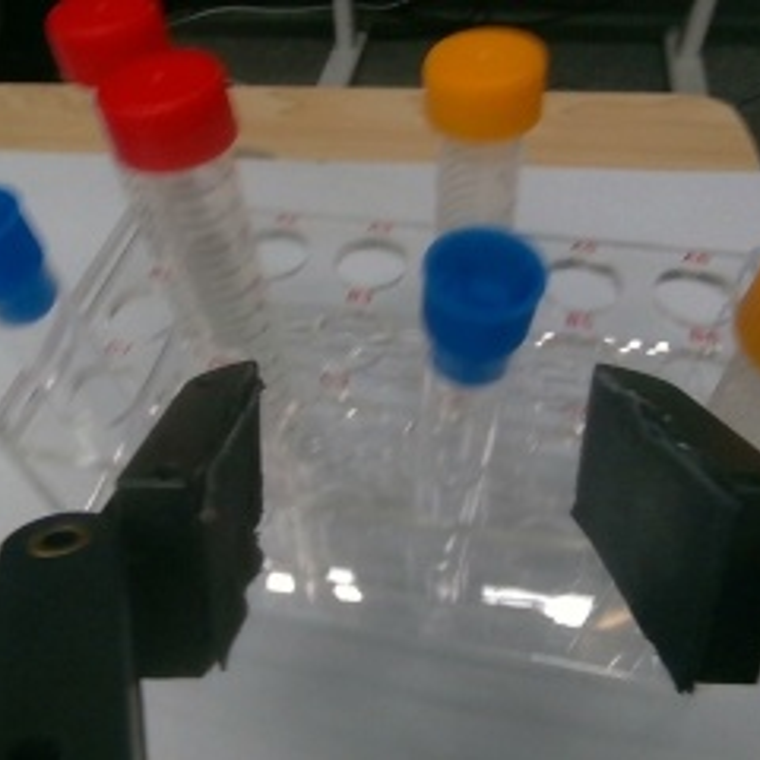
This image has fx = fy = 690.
(1) If the arm on the image's left takes whichever of the two is further left, which does it take, the blue-capped tube at [482, 299] or the red-capped tube at [166, 109]?
[A] the red-capped tube [B] the blue-capped tube
Solution: [A] the red-capped tube
(2) If the arm must stay on the far side of the blue-capped tube at [482, 299] from the red-capped tube at [166, 109], which side of the blue-capped tube at [482, 299] should it be on, right or left?
[A] right [B] left
Solution: [A] right
(3) Suppose the wrist-camera picture is spun 180 degrees. Of the red-capped tube at [166, 109] or the blue-capped tube at [482, 299], which ends up closer to the image's bottom?
[A] the blue-capped tube [B] the red-capped tube
Solution: [B] the red-capped tube
